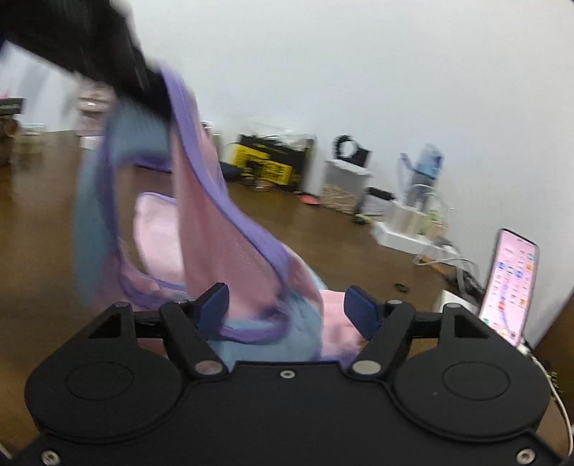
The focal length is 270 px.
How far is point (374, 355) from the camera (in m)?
0.061
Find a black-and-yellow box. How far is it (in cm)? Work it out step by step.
Location: (283, 164)
Opposite edges: (234, 151), (306, 166)
Span in pixels = √((306 − 234)² + (166 − 151)²) = 74 px
Physical span ≈ 19.0 cm
Depth = focal length × physical span / span in pixels = 270 × 19.0 / 74 = 69.3 cm
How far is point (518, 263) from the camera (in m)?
0.240
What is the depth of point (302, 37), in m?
0.605
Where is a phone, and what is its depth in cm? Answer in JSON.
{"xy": [515, 261], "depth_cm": 24.2}
